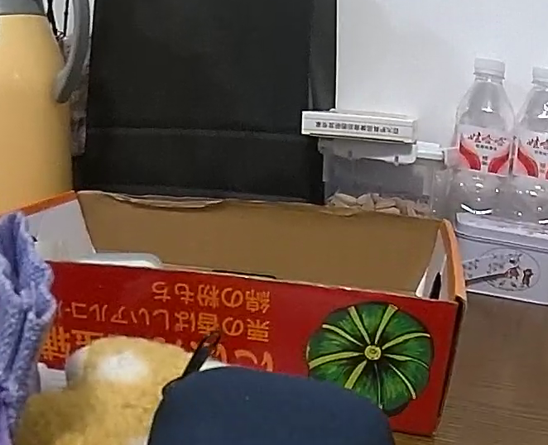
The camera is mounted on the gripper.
(1) In the actual world, the point at <104, 414> is how far from the point at <96, 81>?
Solution: Just about 0.541 m.
(2) Depth reading at the point at <125, 231>?
Solution: Roughly 0.548 m.
(3) Is the point at <104, 414> less than 0.28 m out from the lens?
Solution: Yes.
(4) Estimate how far from the lens the point at <375, 208> is.
Solution: It's 0.565 m away.
